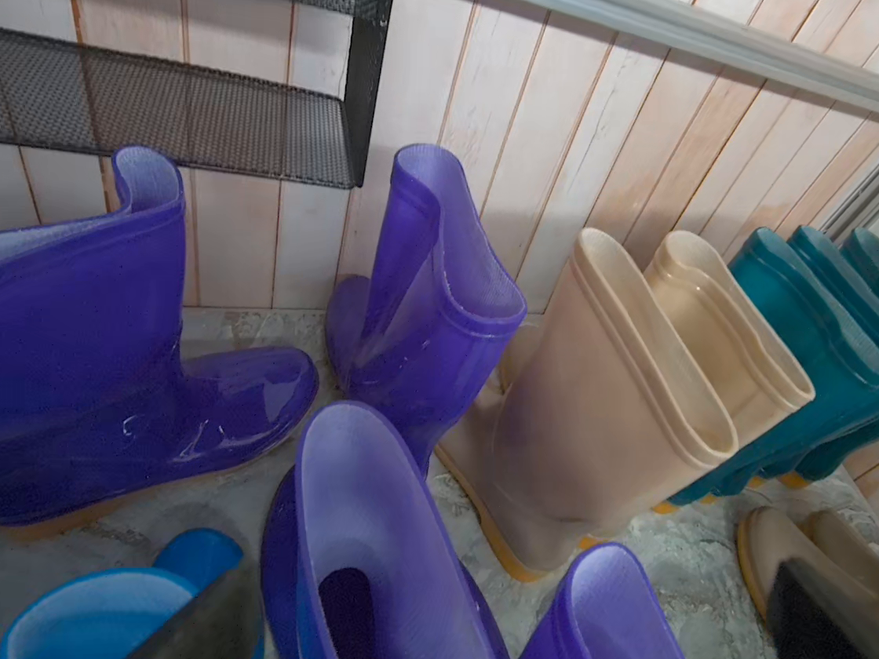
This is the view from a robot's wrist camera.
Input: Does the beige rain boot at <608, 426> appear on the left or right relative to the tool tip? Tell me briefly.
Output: I'm going with right.
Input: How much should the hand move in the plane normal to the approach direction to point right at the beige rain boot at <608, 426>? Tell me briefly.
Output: Shift 6.0 centimetres right and 13.7 centimetres down.
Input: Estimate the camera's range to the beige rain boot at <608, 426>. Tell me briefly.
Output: I'd estimate 33.3 centimetres.
